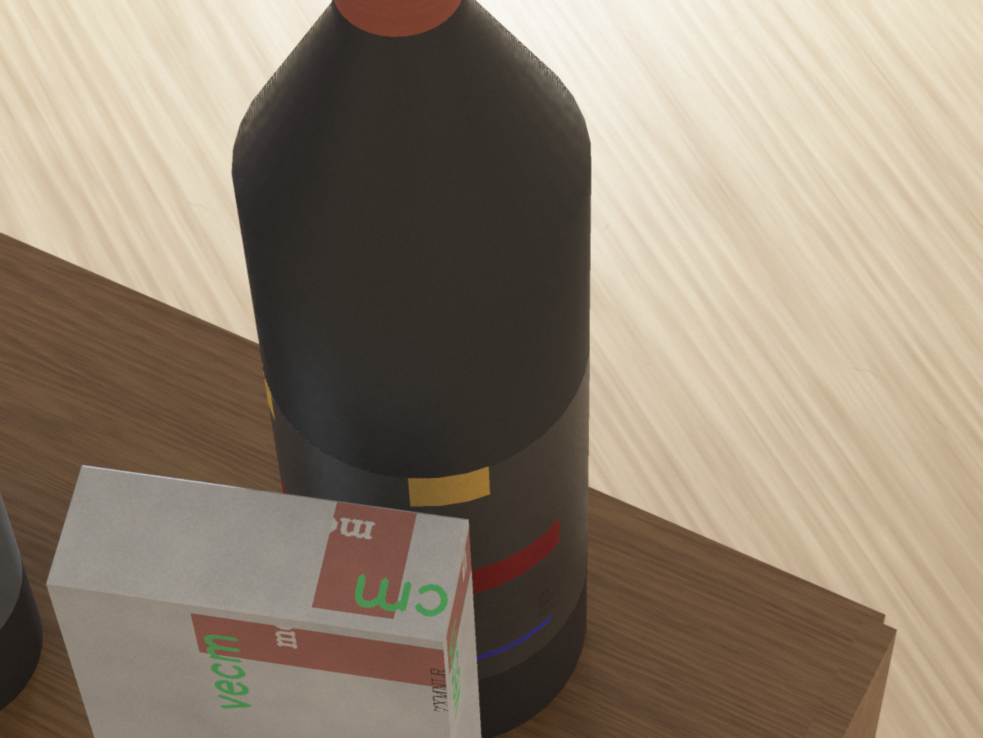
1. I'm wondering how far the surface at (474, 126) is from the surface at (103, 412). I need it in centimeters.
Approximately 31 cm
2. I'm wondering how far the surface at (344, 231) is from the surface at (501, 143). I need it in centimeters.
Approximately 4 cm
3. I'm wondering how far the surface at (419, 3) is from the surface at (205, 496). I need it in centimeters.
Approximately 15 cm
